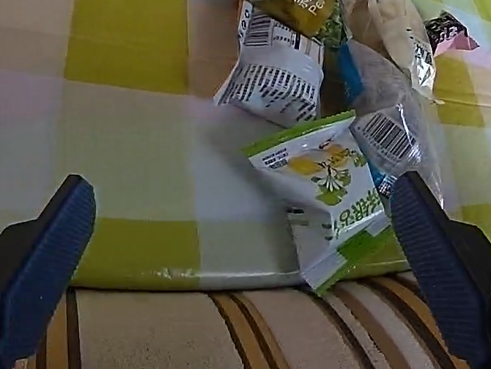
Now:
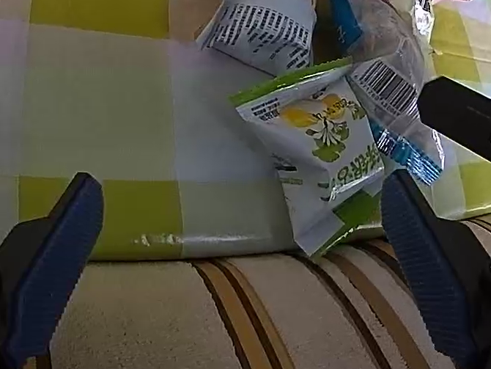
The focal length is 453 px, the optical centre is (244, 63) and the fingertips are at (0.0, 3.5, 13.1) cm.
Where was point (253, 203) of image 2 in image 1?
[263, 243]
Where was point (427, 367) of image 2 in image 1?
out of view
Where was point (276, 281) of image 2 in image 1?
[283, 310]
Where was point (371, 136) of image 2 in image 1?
[372, 181]
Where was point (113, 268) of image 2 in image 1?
[138, 296]
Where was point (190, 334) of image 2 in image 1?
[204, 352]
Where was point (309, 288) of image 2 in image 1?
[313, 317]
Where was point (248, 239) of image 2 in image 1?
[259, 275]
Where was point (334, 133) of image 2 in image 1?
[337, 180]
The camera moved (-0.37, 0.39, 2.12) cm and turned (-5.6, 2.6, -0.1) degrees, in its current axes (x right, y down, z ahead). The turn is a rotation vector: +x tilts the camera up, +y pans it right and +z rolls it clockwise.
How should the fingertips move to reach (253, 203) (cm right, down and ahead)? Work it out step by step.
Match in image 1: (263, 243)
Lens distortion: too large to triangulate
Depth by eye ≈ 17.2 cm
Right of the camera ≈ 0.3 cm
Down from the camera ≈ 5.5 cm
Offset = (right, down, depth) - fingertips = (0.3, 5.5, 17.2) - (0.0, 3.5, 13.1) = (0.3, 2.0, 4.1) cm
Is that point where the fingertips would close? no
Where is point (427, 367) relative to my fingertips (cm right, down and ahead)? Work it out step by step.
Match in image 1: out of view, so can't triangulate
Depth by eye ≈ 12.6 cm
Right of the camera ≈ 6.6 cm
Down from the camera ≈ 10.9 cm
Offset = (right, down, depth) - fingertips = (6.6, 10.9, 12.6) - (0.0, 3.5, 13.1) = (6.6, 7.4, -0.5) cm
Is that point where the fingertips would close? no
